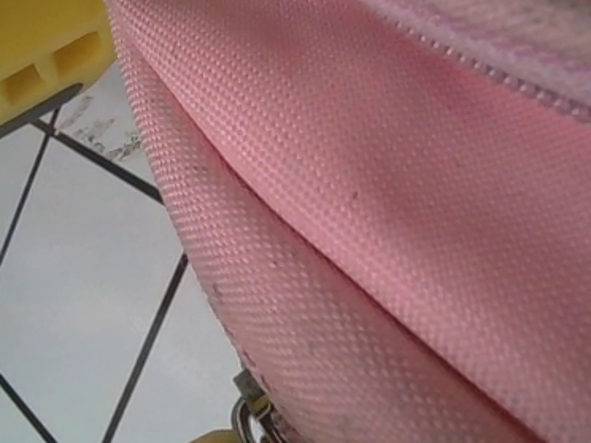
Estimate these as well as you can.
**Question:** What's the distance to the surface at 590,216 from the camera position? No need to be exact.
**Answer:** 7 centimetres.

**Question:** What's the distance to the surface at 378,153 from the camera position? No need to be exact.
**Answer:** 8 centimetres.

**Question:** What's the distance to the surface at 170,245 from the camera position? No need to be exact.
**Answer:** 20 centimetres.

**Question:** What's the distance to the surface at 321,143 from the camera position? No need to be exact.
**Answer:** 7 centimetres.

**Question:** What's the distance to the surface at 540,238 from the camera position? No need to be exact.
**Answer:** 7 centimetres.

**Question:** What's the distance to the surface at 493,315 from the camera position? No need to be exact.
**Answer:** 7 centimetres.

